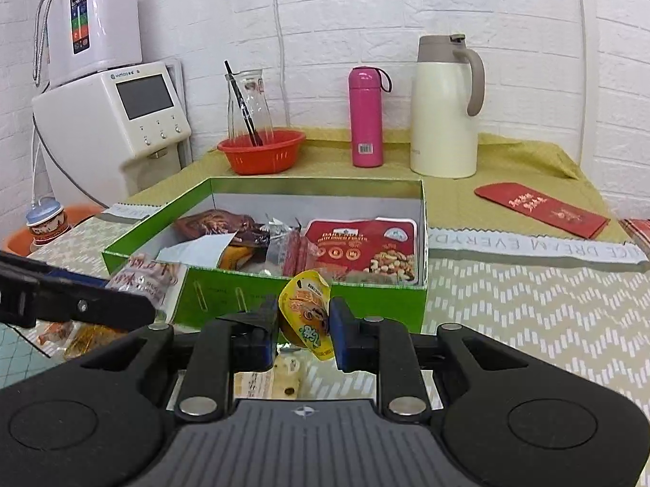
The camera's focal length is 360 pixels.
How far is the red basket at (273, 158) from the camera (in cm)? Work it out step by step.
Physical span ≈ 14.5 cm
Edges: (228, 161), (299, 145)
Apparent span = √((299 − 228)² + (161 − 145)²) = 73 px
Depth = focal length × physical span / apparent span = 360 × 14.5 / 73 = 71.5 cm
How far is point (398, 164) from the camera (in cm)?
69.5
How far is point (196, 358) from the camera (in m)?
0.073
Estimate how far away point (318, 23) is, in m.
0.689
